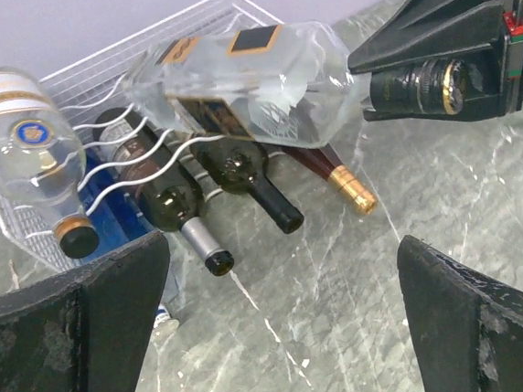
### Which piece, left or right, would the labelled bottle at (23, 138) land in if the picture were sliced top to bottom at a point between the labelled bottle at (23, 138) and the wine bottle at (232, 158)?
left

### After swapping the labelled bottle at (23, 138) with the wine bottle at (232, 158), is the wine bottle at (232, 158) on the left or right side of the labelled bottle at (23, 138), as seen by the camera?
left

